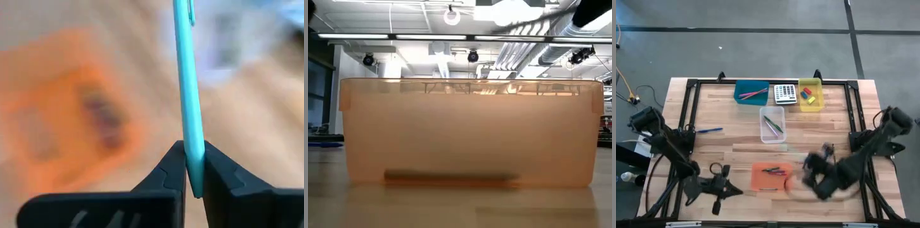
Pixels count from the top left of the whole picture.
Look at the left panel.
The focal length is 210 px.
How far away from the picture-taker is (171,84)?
1.056ft

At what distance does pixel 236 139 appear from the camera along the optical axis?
28.3 cm

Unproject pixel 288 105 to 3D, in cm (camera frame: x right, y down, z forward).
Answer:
(21.5, -1.4, 30.2)

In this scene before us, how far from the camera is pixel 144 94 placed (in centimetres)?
31.6

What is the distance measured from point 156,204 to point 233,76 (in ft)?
1.076

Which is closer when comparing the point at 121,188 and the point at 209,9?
the point at 121,188

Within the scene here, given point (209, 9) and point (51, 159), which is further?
point (209, 9)

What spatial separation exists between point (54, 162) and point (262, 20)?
1.393 ft

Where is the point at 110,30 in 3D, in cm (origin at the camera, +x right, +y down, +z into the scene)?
(-7.2, -14.7, 36.8)

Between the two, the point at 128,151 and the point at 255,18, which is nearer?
the point at 128,151

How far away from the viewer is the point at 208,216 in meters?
0.079

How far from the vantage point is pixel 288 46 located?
348mm

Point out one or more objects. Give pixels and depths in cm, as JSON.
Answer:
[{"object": "teal pen", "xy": [185, 75], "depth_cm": 9.6}]

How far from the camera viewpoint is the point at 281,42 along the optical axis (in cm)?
35.1

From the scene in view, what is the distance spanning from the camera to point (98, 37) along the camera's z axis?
0.362 metres

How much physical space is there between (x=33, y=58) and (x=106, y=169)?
21.8 centimetres

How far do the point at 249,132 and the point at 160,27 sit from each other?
0.237 metres

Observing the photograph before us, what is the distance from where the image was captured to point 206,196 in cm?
7.9
